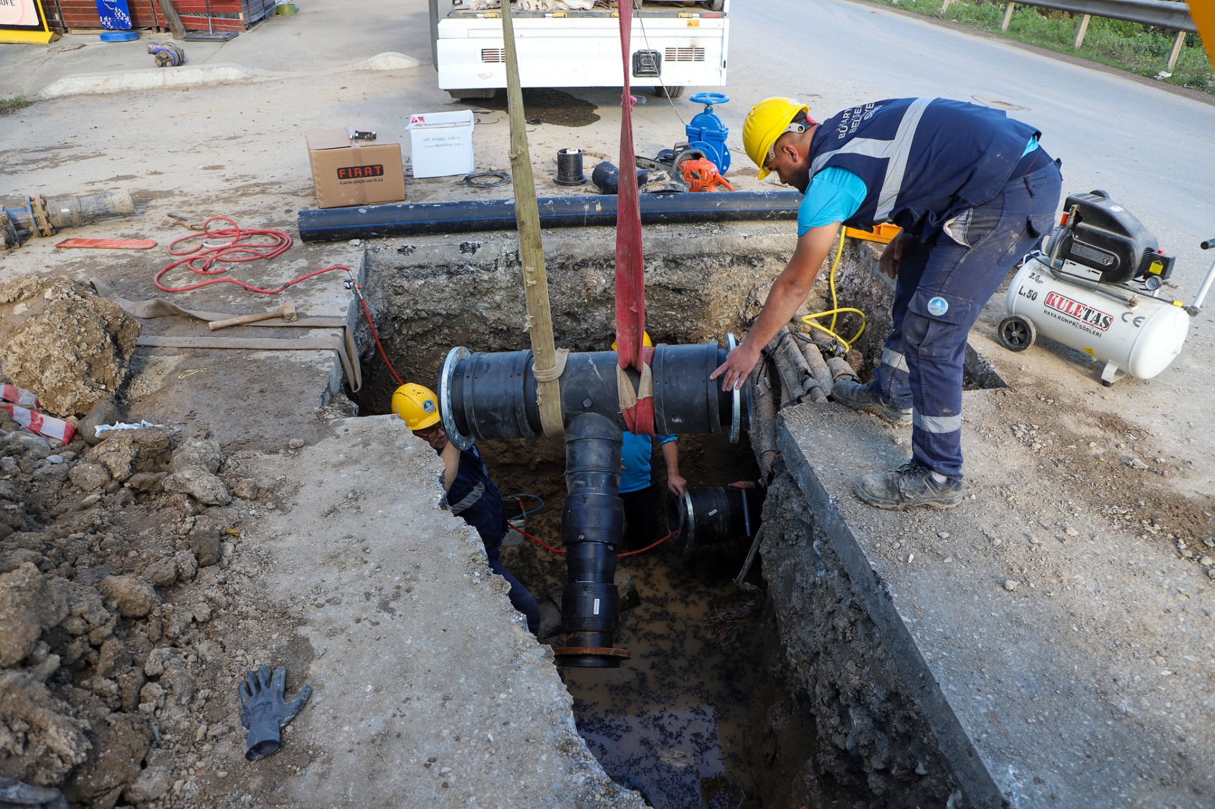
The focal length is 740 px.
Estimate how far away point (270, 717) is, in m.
2.08
